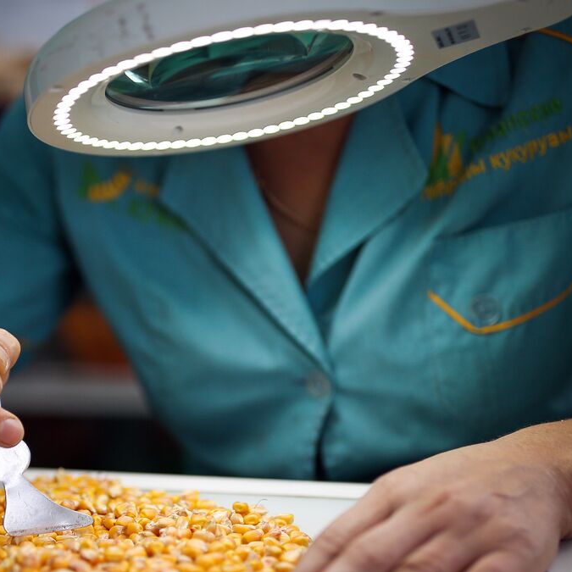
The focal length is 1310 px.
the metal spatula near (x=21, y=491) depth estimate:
78.2 cm
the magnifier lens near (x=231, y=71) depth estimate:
71.6 cm
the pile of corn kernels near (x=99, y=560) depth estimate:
71.6 cm
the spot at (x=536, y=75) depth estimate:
86.7 cm
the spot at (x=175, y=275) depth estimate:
96.5 cm
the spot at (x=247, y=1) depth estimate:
59.5 cm
